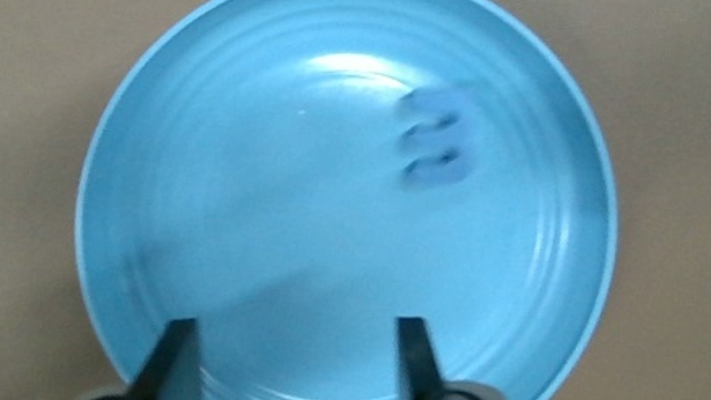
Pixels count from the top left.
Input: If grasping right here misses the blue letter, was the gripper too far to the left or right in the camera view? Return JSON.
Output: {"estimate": "left"}
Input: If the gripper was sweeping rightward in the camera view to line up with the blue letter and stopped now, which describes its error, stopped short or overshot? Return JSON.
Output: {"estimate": "stopped short"}
